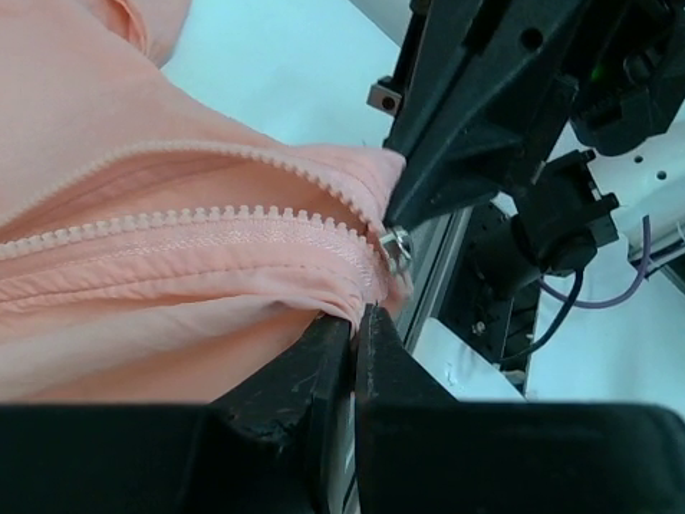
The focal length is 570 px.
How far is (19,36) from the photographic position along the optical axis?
373 millimetres

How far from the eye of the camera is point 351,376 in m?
0.12

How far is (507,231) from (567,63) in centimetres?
31.8

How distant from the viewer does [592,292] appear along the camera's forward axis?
0.68 meters

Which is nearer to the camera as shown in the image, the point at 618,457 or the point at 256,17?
the point at 618,457

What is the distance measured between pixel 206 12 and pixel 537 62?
0.43 meters

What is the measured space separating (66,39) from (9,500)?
0.42 m

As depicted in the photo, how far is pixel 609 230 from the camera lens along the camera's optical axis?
0.45 metres

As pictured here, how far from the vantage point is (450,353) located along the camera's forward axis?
47.5cm

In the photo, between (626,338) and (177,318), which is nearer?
(177,318)

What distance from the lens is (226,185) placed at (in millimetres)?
185

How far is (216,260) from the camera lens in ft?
0.48

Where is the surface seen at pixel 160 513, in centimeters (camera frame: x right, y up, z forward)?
(-1.1, -1.5, 3.4)

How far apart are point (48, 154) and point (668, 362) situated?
0.73 meters

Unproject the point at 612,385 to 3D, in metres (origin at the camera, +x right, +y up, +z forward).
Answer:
(0.299, -0.142, 0.604)

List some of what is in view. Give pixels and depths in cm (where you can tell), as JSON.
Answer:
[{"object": "zipper", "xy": [177, 220]}, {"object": "small metal slider", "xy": [391, 244], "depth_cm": 16.2}]

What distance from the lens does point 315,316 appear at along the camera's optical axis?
0.460 ft
